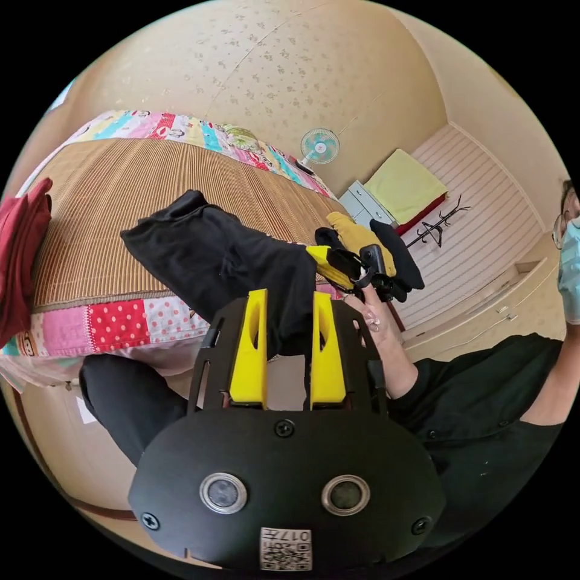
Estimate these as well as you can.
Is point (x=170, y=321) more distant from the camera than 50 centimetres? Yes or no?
No.

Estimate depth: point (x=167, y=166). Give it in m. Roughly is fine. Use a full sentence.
From where the picture was taken, point (x=167, y=166) is about 0.42 metres away.

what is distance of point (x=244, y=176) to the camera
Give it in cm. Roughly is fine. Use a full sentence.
Point (x=244, y=176) has a depth from the camera of 73 centimetres.

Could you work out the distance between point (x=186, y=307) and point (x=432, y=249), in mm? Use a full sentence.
Measured point to point, point (x=186, y=307) and point (x=432, y=249) are 2838 millimetres apart.

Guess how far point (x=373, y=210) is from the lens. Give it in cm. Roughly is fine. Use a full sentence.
Point (x=373, y=210) sits 208 centimetres from the camera.

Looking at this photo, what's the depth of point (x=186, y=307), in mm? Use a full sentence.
In camera coordinates, point (x=186, y=307) has a depth of 323 millimetres.

